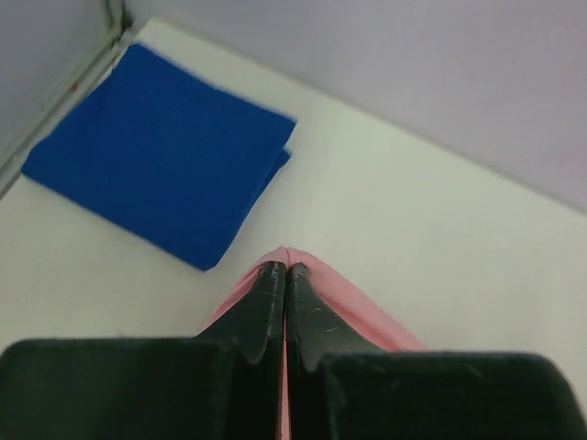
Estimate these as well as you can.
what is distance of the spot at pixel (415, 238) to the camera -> approx. 52.7 centimetres
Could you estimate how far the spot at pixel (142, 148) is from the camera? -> approx. 46.0 centimetres
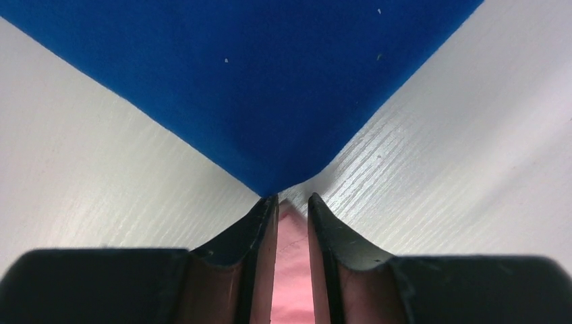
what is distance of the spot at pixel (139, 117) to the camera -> approx. 13.3 centimetres
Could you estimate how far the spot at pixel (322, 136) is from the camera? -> approx. 11.2 centimetres
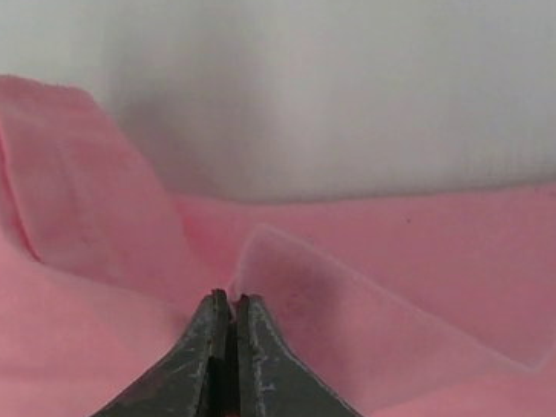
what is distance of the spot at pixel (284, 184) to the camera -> approx. 25.7 centimetres
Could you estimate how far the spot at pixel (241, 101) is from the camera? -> approx. 26.0 centimetres
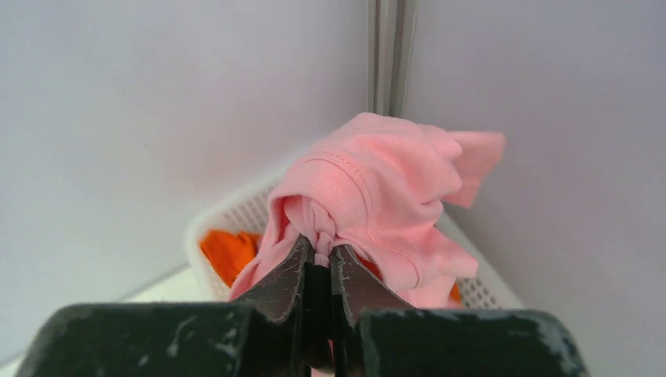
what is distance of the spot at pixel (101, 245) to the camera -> approx. 36.3 centimetres
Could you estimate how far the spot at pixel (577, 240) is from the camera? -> approx. 24.7 centimetres
